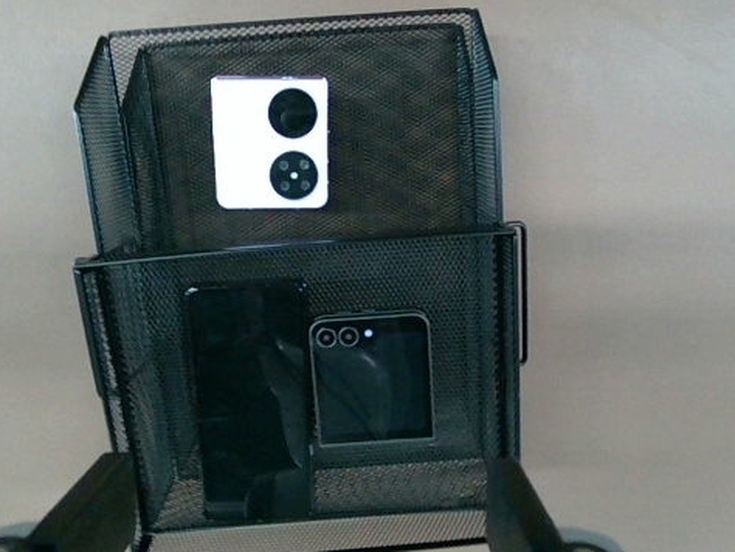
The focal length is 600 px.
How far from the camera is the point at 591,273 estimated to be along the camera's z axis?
0.499m

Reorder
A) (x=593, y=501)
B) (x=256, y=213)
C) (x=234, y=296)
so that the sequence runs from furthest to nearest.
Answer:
(x=593, y=501) > (x=256, y=213) > (x=234, y=296)

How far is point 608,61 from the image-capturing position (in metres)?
0.459

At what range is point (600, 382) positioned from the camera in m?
0.522

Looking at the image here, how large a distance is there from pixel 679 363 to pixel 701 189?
149mm

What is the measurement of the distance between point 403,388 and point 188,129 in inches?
10.22

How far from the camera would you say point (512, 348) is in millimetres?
368

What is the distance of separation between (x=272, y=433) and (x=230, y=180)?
16.3 centimetres

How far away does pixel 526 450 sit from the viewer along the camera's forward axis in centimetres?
53.5

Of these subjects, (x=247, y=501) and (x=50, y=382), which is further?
(x=50, y=382)

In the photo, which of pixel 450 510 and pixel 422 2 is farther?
pixel 422 2

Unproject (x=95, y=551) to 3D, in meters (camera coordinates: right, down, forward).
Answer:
(-0.058, 0.058, 0.127)

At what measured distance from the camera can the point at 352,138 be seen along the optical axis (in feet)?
1.527

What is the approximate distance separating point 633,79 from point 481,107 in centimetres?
16.6

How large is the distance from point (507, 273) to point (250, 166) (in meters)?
0.175

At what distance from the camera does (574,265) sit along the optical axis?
1.631ft

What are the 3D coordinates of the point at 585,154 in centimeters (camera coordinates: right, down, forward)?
(17.3, -9.7, 47.6)

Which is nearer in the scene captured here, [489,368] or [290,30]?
[489,368]

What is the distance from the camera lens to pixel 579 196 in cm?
48.3

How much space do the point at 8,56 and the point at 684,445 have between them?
64.7 centimetres

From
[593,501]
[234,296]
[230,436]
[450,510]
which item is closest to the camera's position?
[234,296]

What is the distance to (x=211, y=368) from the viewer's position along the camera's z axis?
0.364 metres

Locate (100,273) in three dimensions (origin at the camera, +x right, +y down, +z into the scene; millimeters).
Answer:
(-153, -1, 338)
